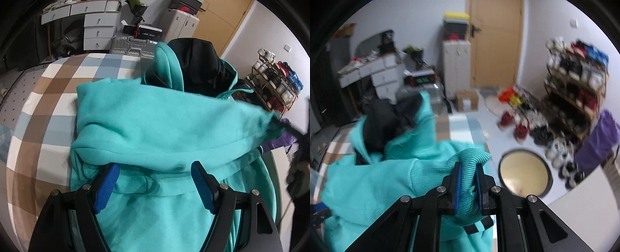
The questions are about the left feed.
(1) distance from camera to the surface at <136, 140>?
Solution: 13.5 cm
(2) Q: distance between the surface at <197, 41> and the surface at <196, 163>?
Solution: 26.5 cm
(3) Tell me the distance from the viewpoint to the surface at <221, 185>.
Solution: 7.3 cm
(4) how far away is the surface at <206, 49> from the camera in this shot
Solution: 20.7 cm
(5) In this picture, how far from the camera is the surface at <197, 41>?
Solution: 20.1 cm
